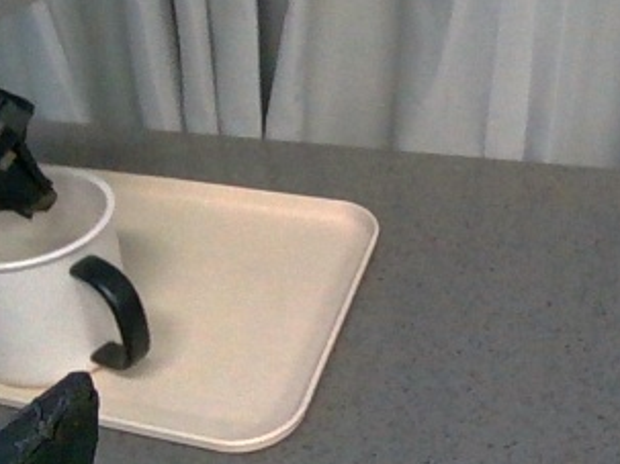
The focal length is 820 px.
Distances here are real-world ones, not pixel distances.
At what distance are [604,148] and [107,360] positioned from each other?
416 mm

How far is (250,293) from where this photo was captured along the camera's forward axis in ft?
1.694

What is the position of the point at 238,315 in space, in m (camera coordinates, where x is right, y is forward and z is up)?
(-0.042, 0.497, -0.050)

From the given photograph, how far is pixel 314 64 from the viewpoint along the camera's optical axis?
651mm

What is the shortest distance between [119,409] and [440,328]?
0.185m

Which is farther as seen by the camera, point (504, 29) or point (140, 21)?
point (140, 21)

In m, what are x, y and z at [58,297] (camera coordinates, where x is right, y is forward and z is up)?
(-0.125, 0.418, -0.033)

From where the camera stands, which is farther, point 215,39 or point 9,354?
point 215,39

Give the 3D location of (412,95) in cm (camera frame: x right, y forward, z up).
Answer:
(8.0, 62.8, 10.7)

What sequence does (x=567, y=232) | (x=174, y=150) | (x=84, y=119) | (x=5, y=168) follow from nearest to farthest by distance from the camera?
1. (x=5, y=168)
2. (x=567, y=232)
3. (x=174, y=150)
4. (x=84, y=119)

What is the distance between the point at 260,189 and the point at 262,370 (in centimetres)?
20.6

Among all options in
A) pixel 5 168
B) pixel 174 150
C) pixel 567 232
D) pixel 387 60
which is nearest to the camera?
pixel 5 168

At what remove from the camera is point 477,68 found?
0.593 m

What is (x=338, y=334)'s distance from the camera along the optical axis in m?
0.477

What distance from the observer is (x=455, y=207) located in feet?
1.949

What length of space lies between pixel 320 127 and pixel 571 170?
0.691 feet

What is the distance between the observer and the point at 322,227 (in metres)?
0.576

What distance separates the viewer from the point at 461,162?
0.652 meters

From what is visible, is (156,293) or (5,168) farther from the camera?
(156,293)

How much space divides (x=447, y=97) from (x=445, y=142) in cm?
4.5

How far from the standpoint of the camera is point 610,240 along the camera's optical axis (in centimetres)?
54.6

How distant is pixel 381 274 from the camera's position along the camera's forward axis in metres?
0.525

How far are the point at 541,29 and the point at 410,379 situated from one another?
0.282 m
